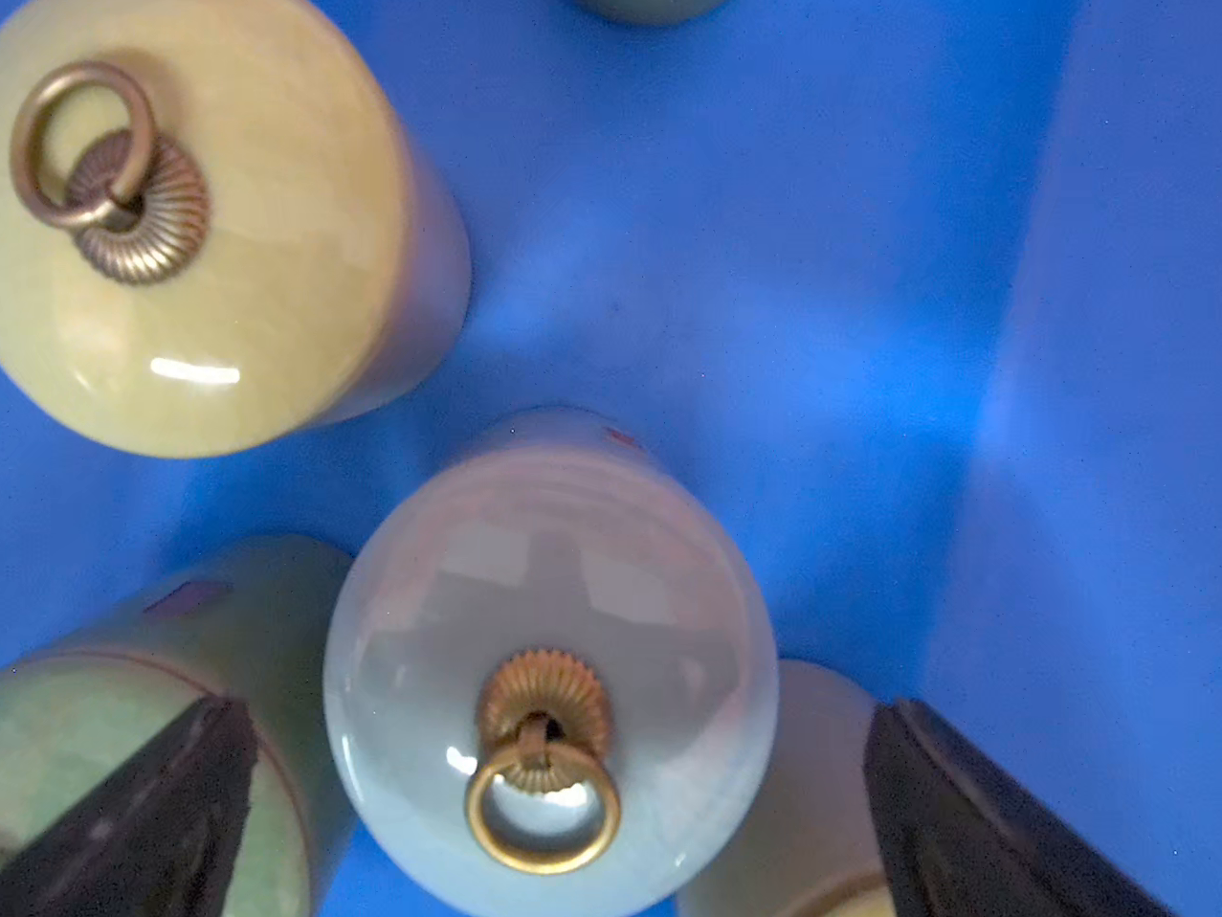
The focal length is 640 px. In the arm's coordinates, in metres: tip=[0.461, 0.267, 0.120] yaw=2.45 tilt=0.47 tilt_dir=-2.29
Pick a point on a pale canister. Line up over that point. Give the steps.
Pale canister: at (539, 574)
Spot straight below the gripper: (574, 707)
Gap right in the image ≈ -0.006 m
Gap up in the image ≈ 0.020 m
Image right, in the arm's axes = (cos(yaw), sin(yaw)) = (cos(2.45), sin(2.45)) = (-0.770, 0.638)
Image up, in the arm's axes = (-sin(yaw), cos(yaw)) = (-0.638, -0.770)
Move = gap right * image right + gap up * image up = -0.006 * (-0.770, 0.638) + 0.020 * (-0.638, -0.770) = (-0.008, -0.019) m
New position = tip + move = (0.461, 0.267) + (-0.008, -0.019) = (0.453, 0.248) m
Length of the move = sqrt((-0.008)^2 + (-0.019)^2) = 0.021 m
Already lined up (within 0.02 m)? 0.021 >= 0.02, so no
